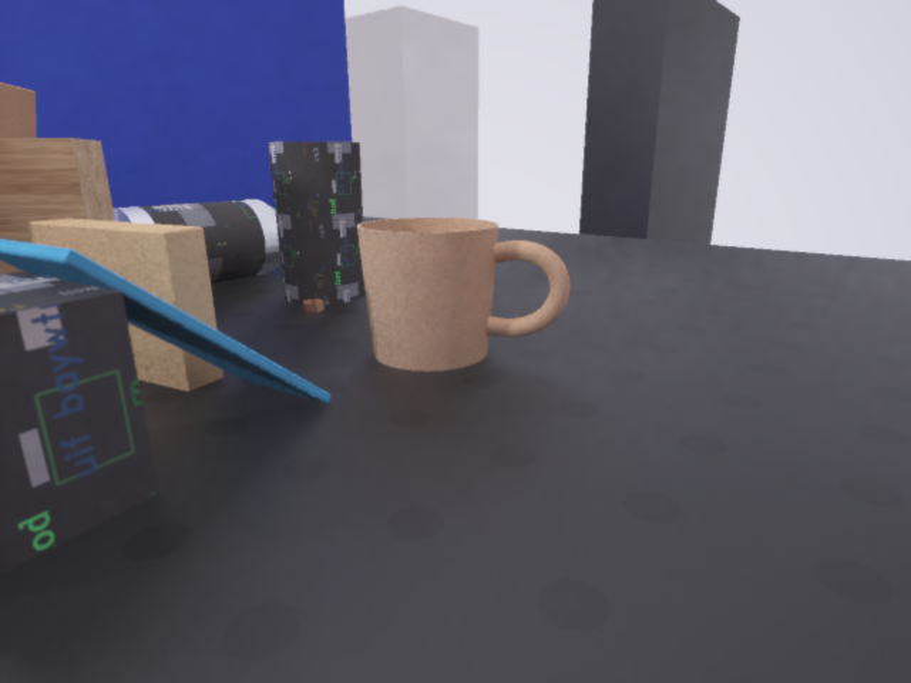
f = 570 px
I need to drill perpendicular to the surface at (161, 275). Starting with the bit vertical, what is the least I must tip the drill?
Approx. 90°.
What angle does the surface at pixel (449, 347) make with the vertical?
Approx. 5°.
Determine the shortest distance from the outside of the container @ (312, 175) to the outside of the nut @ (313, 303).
Approx. 1 cm.
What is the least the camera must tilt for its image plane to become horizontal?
Approx. 72°.
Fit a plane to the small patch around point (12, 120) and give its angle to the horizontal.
Approx. 80°.
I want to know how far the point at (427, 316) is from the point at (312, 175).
Approx. 18 cm.
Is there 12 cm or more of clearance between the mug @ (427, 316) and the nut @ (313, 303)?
No.
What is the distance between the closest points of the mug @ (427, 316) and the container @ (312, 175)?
Approx. 10 cm.
